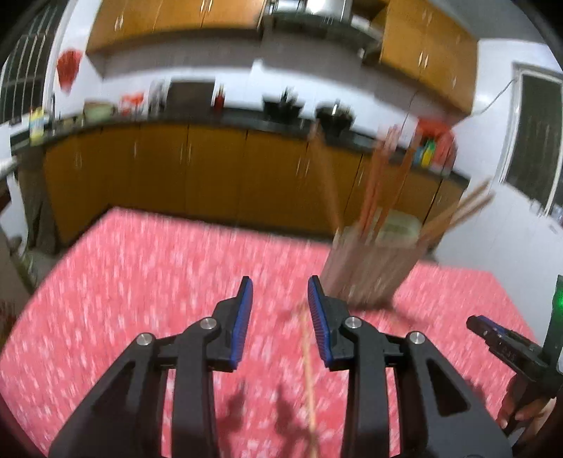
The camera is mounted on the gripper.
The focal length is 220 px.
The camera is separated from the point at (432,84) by 1144 millimeters.
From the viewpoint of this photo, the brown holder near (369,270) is 266 millimeters away.
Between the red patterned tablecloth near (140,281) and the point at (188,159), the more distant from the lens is the point at (188,159).
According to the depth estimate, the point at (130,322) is 212 millimeters from the camera.
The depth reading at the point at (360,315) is 309 millimeters.
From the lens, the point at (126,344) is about 184 millimeters away.
